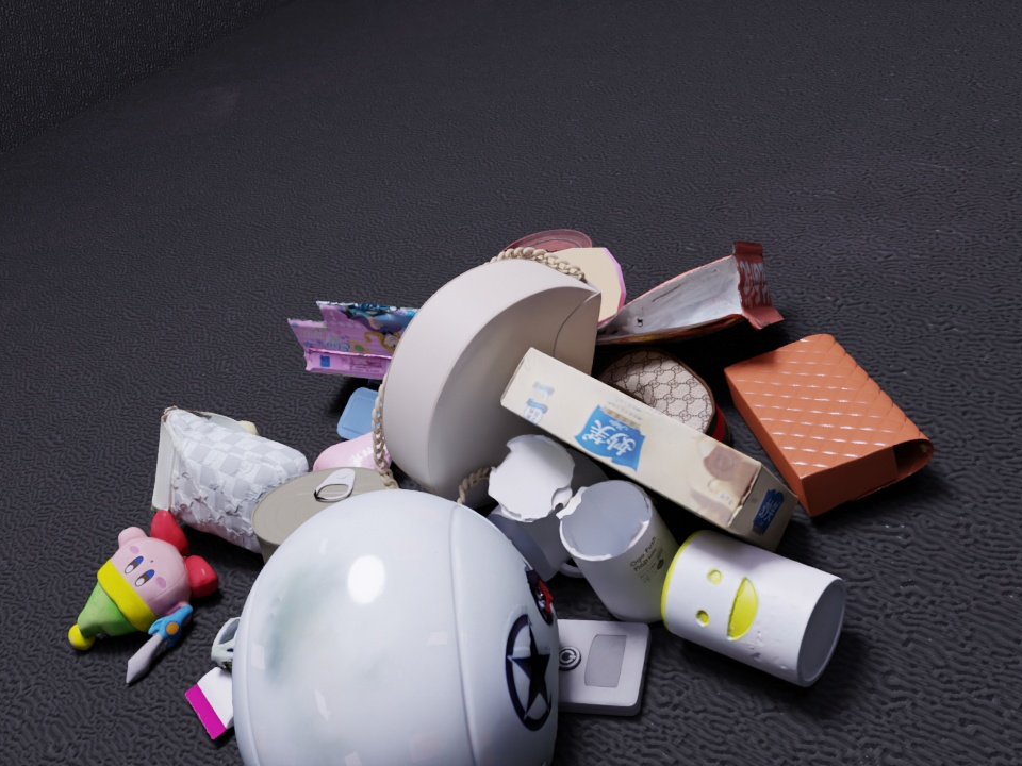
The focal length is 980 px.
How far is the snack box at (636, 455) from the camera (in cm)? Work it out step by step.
Endpoints: (511, 378), (789, 522)
Real size: about 24.8 cm
Size in the image = sqrt((789 - 511)^2 + (522 - 378)^2) = 313 px
Depth = focal length * real size / size in the image = 980 * 24.8 / 313 = 77.6 cm
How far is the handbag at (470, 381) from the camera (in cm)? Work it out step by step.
Endpoints: (559, 269), (401, 472)
Real size: about 22.1 cm
Size in the image = sqrt((559 - 401)^2 + (472 - 269)^2) = 257 px
Depth = focal length * real size / size in the image = 980 * 22.1 / 257 = 84.3 cm
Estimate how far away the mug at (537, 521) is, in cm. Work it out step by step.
Endpoints: (578, 452), (542, 579)
Real size: about 11.2 cm
Size in the image = sqrt((578 - 542)^2 + (579 - 452)^2) = 132 px
Depth = focal length * real size / size in the image = 980 * 11.2 / 132 = 83.2 cm
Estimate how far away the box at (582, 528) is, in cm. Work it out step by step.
Endpoints: (489, 473), (665, 575)
Real size: about 16.0 cm
Size in the image = sqrt((665 - 489)^2 + (575 - 473)^2) = 203 px
Depth = focal length * real size / size in the image = 980 * 16.0 / 203 = 77.2 cm
